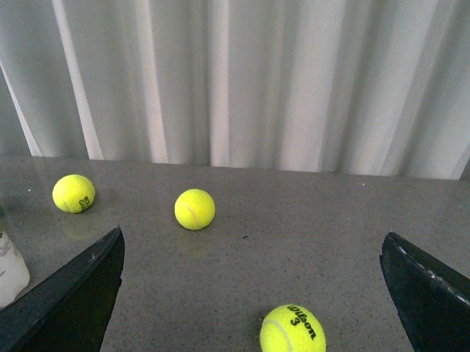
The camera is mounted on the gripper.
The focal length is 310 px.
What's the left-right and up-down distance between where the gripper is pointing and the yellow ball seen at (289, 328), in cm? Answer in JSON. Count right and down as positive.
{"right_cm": 5.9, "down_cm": 21.9}
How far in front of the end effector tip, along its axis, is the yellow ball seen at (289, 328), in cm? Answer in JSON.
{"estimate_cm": 10.9}
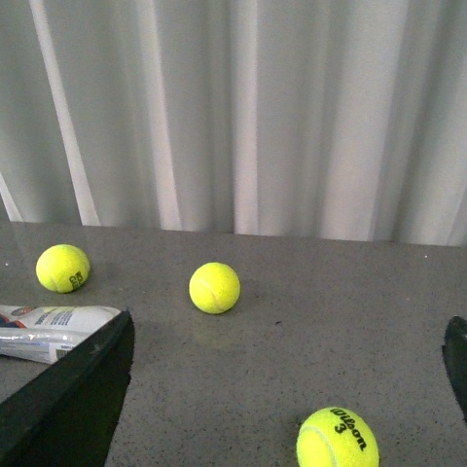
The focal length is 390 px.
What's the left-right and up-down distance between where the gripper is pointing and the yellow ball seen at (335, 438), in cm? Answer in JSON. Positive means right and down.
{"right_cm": 5.8, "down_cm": 21.9}
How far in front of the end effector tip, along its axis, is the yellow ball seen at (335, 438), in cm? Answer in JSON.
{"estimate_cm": 10.8}
